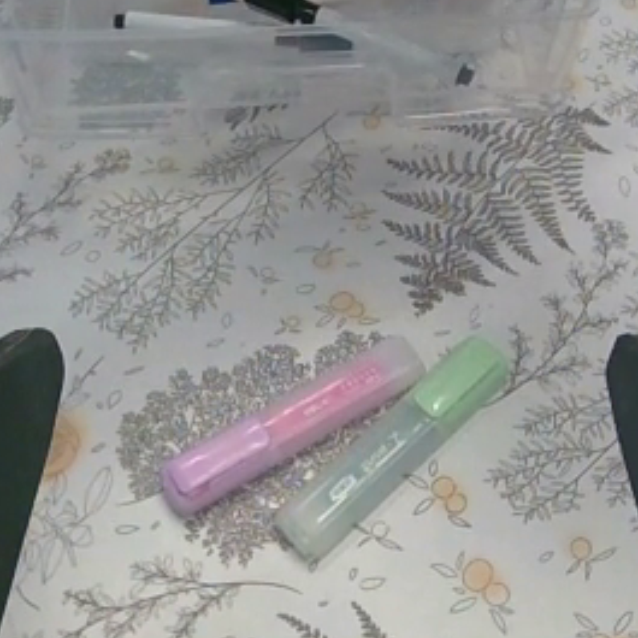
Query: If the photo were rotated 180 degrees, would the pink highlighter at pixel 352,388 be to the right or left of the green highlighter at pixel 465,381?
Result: right
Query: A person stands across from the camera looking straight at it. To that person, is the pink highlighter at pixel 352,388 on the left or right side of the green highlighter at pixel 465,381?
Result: right
